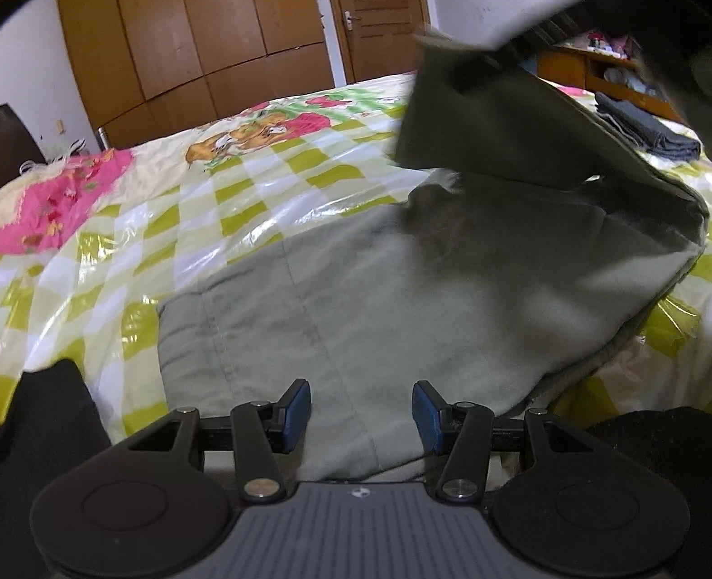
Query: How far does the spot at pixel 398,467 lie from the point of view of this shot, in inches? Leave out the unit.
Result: 5.3
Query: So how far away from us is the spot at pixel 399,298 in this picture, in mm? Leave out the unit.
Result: 208
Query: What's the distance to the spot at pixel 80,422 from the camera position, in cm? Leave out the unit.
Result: 16.3
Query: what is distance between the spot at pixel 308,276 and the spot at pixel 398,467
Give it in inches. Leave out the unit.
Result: 5.7
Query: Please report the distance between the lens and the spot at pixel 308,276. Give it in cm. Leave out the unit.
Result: 23.8
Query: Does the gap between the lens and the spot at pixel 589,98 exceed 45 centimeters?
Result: yes
